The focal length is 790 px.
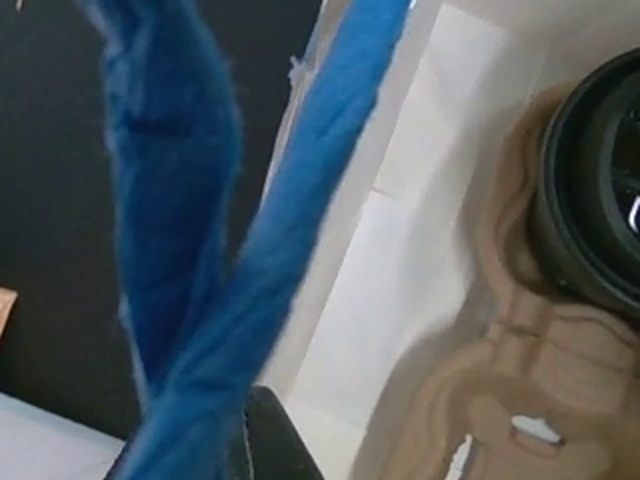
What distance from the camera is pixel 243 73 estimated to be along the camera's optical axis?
474 millimetres

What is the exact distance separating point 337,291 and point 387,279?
0.022m

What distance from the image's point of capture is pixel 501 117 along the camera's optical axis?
352 mm

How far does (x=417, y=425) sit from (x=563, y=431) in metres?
0.055

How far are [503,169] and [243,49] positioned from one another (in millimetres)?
201

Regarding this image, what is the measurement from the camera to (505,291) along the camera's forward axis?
33.7cm

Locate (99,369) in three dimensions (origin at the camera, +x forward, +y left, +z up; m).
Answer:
(0.446, 0.127, -0.074)

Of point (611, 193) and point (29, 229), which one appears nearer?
point (611, 193)

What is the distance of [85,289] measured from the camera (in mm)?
466

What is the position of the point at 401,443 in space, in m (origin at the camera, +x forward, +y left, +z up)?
(0.337, -0.032, -0.082)

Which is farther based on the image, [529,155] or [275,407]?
[529,155]

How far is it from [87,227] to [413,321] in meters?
0.226

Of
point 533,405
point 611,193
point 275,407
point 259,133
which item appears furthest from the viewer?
point 259,133

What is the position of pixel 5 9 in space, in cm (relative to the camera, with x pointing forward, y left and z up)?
(56.9, 24.3, 17.8)

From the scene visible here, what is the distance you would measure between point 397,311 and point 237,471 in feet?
0.941

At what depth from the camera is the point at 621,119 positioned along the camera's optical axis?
277mm

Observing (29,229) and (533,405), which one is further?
(29,229)

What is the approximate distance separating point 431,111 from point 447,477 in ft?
0.500

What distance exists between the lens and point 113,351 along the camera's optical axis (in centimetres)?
44.7

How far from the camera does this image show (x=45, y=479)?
0.401 m

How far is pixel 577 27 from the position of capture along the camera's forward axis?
0.343 meters

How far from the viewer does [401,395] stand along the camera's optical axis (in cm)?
35.1

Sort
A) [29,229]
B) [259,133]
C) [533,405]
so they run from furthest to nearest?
[29,229] → [259,133] → [533,405]
